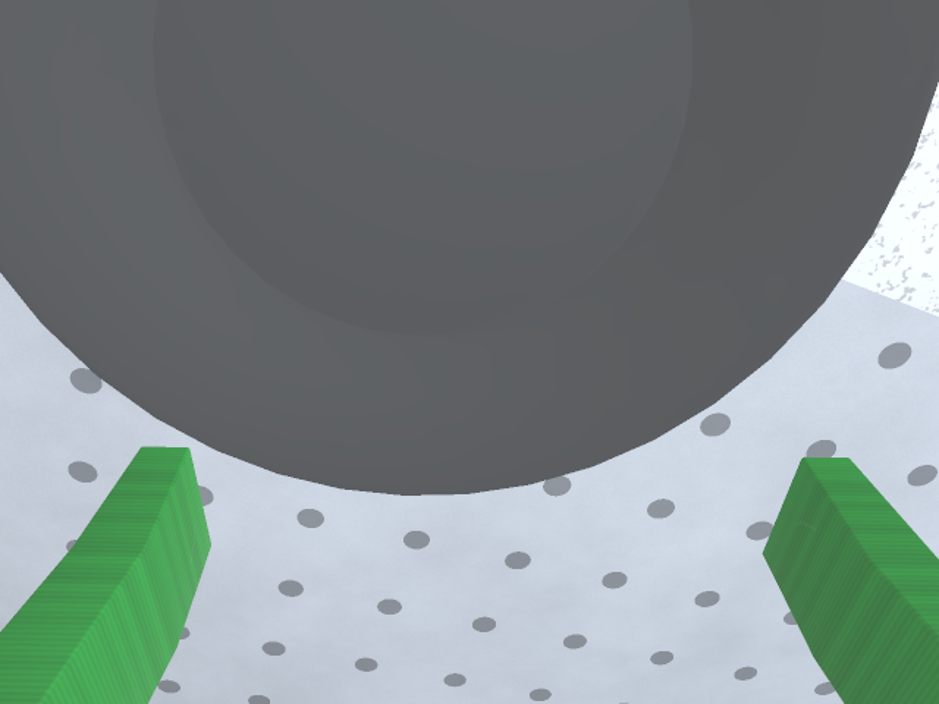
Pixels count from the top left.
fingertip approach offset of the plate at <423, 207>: 131 millimetres
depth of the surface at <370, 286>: 230 millimetres
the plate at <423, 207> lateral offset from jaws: 12 millimetres left
